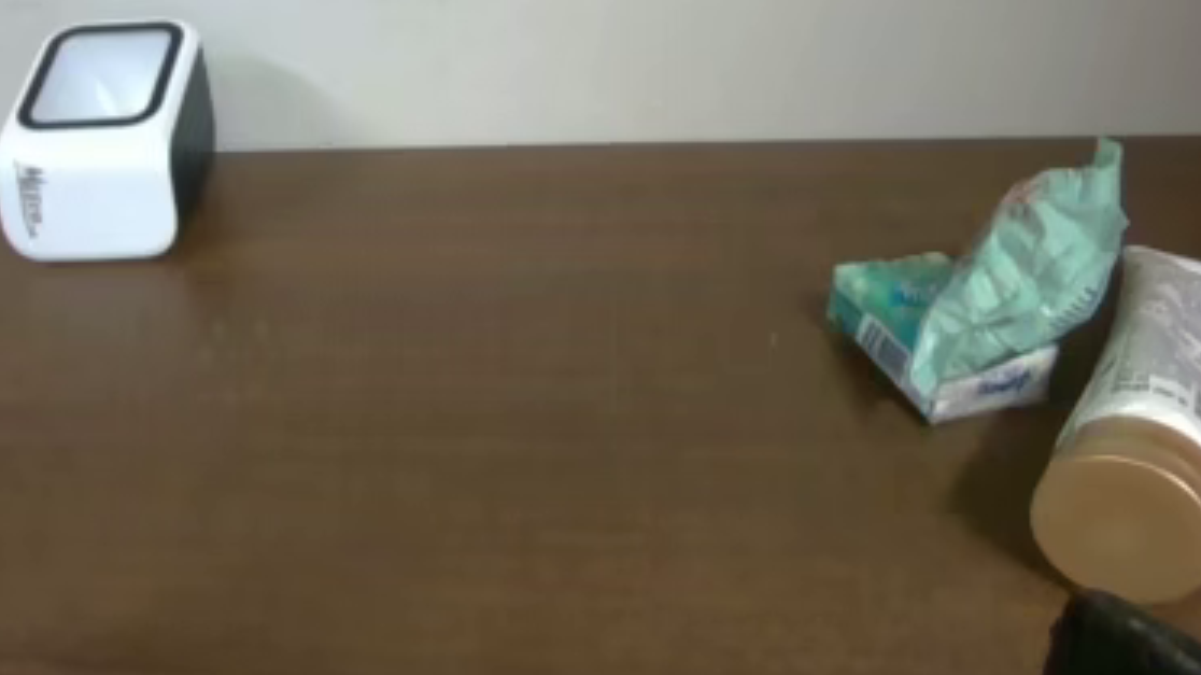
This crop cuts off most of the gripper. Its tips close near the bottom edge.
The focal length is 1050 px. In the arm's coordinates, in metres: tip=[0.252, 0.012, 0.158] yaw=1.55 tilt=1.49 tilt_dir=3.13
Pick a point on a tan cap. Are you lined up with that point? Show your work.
Tan cap: pixel (1134, 495)
Spot straight below the gripper: below the picture
Gap right in the picture: about 0.172 m
Gap up in the picture: about 0.161 m
Picture right, in the arm's axes = (cos(yaw), sin(yaw)) = (cos(1.55), sin(1.55)) = (0.021, 1.000)
Picture up, in the arm's axes = (-sin(yaw), cos(yaw)) = (-1.000, 0.021)
Move = gap right * picture right + gap up * picture up = 0.172 * (0.021, 1.000) + 0.161 * (-1.000, 0.021) = (-0.157, 0.175) m
Target = tip + move = (0.252, 0.012) + (-0.157, 0.175) = (0.095, 0.187) m
Distance to move = sqrt((-0.157)^2 + 0.175^2) = 0.235 m
Lined up (within 0.02 m)? 0.235 >= 0.02, so no
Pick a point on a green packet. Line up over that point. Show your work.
Green packet: pixel (954, 321)
Spot straight below the gripper: below the picture
Gap right in the picture: about 0.149 m
Gap up in the picture: about 0.242 m
Picture right, in the arm's axes = (cos(yaw), sin(yaw)) = (cos(1.55), sin(1.55)) = (0.021, 1.000)
Picture up, in the arm's axes = (-sin(yaw), cos(yaw)) = (-1.000, 0.021)
Move = gap right * picture right + gap up * picture up = 0.149 * (0.021, 1.000) + 0.242 * (-1.000, 0.021) = (-0.239, 0.154) m
Target = tip + move = (0.252, 0.012) + (-0.239, 0.154) = (0.013, 0.166) m
Distance to move = sqrt((-0.239)^2 + 0.154^2) = 0.284 m
Lined up already (within 0.02 m)? 0.284 >= 0.02, so no
